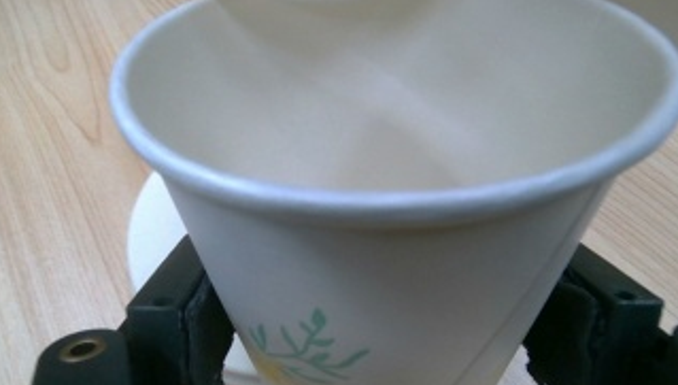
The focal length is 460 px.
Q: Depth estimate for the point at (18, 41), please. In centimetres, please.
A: 21 cm
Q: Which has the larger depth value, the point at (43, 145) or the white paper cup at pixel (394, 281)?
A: the point at (43, 145)
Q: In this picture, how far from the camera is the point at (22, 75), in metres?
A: 0.20 m
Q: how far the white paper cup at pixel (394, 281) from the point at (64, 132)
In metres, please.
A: 0.18 m
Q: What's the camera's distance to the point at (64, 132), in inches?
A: 7 in
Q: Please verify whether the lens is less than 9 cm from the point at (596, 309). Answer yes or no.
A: yes
